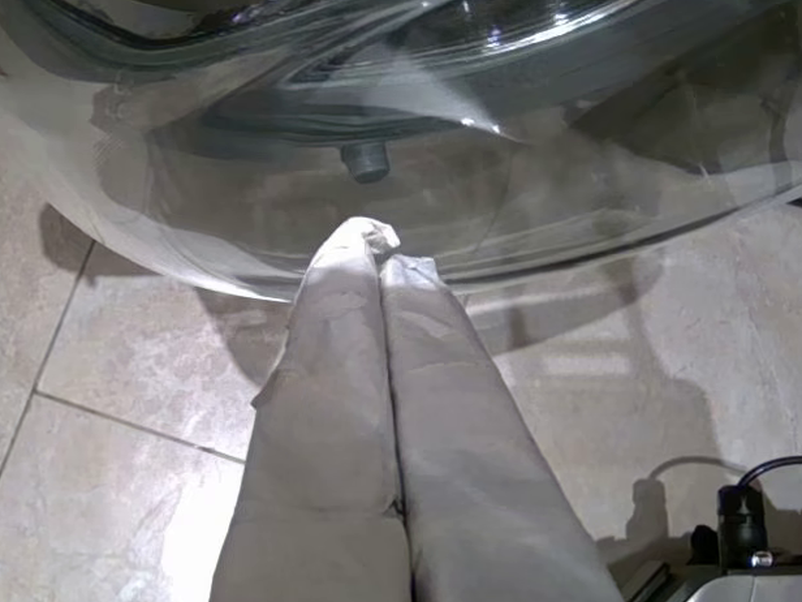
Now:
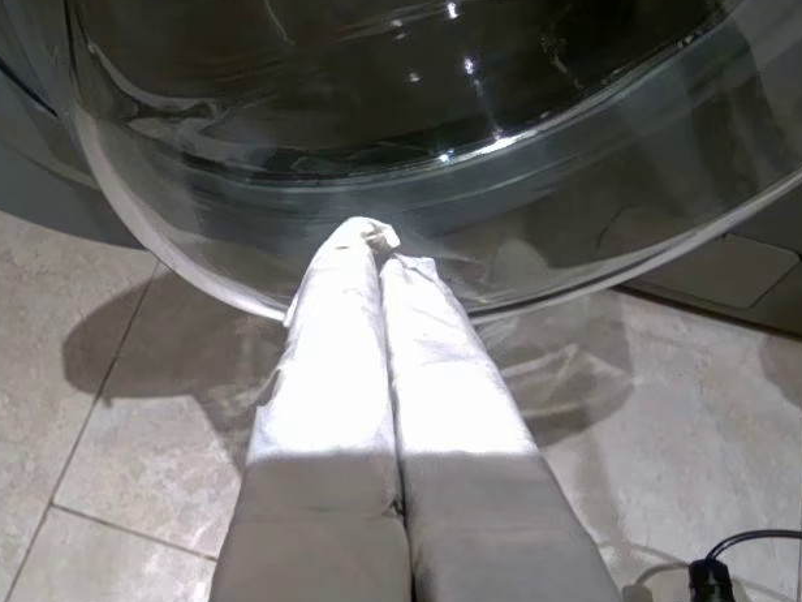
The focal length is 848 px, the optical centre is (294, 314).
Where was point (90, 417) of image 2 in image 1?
[73, 297]
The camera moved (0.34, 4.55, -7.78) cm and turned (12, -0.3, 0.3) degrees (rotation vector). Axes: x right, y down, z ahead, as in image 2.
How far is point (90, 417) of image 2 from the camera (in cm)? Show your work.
Match in image 1: (73, 297)
Lens distortion: small
Without the rotation = (73, 297) rotated by (-12, 0.3, -0.3) degrees = (74, 478)
Shift in y = 478 - 417 = 61 px
Pixels from centre = 478 - 314 = 164 px
Depth = (focal length · move down - pixels from centre · move ahead) / shift = (848 · 4.55 - 164 · (-7.78)) / 61 = (3858.4 - (-1275.92)) / 61 = 5134.32 / 61 = 84.2 cm
